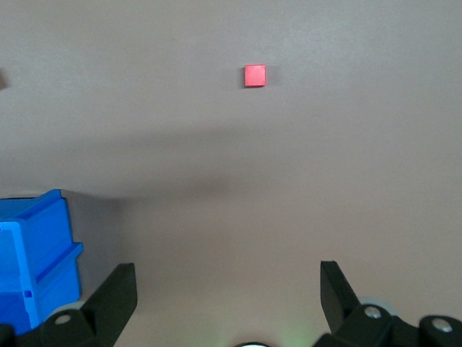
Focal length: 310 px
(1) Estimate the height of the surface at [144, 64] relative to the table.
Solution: It's 0.0 centimeters up.
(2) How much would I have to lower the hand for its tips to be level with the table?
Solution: The tips are 42.7 centimeters up.
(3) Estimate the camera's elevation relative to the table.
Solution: The camera is at 57.2 centimeters.
